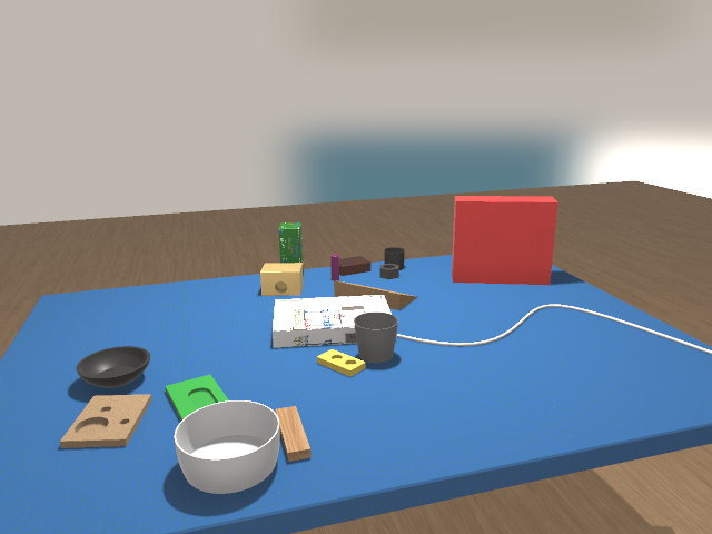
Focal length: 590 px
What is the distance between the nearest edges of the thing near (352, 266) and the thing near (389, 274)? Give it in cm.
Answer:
2.6cm.
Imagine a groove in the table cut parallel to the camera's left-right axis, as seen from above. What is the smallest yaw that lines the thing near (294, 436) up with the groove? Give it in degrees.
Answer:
74°.
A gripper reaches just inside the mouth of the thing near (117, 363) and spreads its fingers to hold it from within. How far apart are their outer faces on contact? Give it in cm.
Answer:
8.6cm.
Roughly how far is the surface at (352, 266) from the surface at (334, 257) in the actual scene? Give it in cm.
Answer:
6.3cm.
